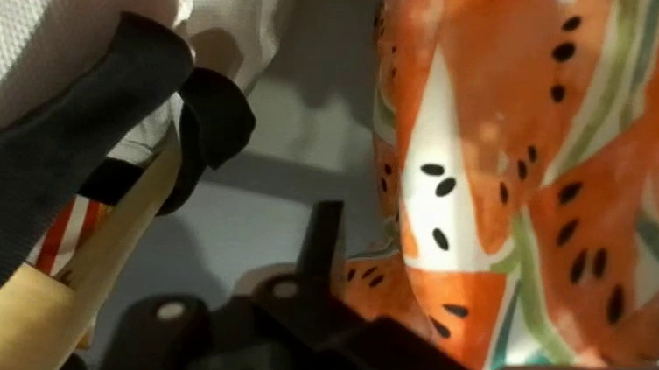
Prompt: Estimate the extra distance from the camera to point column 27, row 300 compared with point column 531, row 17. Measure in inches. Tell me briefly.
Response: Estimated 3.4 inches.

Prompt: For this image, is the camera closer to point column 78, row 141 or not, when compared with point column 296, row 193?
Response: yes

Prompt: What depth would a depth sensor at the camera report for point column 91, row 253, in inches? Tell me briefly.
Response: 10.5 inches or so.

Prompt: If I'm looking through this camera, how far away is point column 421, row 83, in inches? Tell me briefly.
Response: Estimated at 6.4 inches.

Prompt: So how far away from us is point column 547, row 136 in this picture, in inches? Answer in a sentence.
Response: It's roughly 5.7 inches from the lens.

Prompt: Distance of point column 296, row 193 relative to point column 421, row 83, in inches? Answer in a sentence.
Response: I get 13.5 inches.

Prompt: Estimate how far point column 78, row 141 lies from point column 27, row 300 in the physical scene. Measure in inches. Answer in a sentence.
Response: They're about 2.5 inches apart.

